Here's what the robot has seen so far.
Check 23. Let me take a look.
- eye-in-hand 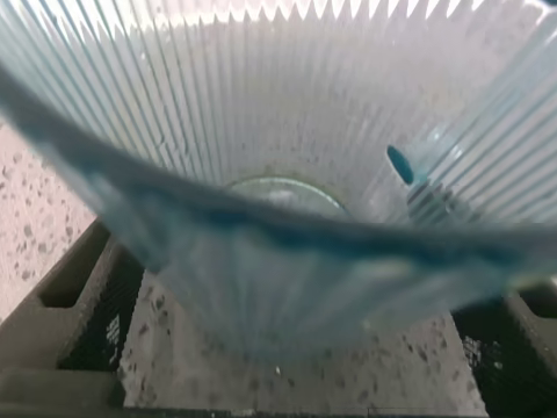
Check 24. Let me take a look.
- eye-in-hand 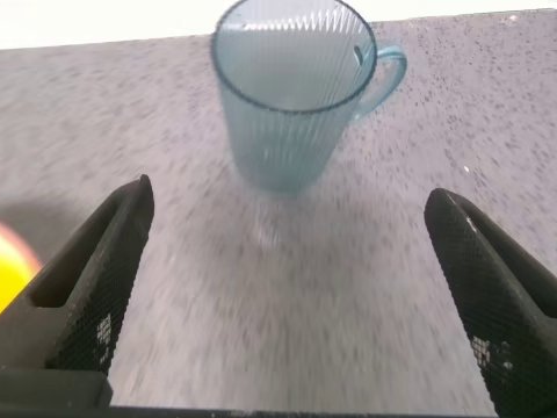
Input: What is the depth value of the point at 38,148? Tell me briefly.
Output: Depth: 27.7 cm.
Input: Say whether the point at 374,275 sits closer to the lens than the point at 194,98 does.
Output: yes
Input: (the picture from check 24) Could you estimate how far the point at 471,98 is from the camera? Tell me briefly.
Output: Its depth is about 32.3 cm.
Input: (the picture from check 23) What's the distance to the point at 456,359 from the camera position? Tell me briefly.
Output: Estimated at 12.2 cm.
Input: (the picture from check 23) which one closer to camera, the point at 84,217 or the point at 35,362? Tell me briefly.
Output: I'd say the point at 35,362.
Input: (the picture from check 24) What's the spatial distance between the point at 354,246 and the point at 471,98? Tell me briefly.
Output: Straight line: 17.1 cm.
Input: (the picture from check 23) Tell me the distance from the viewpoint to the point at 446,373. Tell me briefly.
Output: 12.0 cm.
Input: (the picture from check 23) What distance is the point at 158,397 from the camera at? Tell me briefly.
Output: Roughly 10.8 cm from the viewpoint.
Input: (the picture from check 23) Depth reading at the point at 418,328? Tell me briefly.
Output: Close to 12.6 cm.
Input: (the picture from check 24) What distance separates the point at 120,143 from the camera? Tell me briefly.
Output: I'd estimate 28.3 cm.
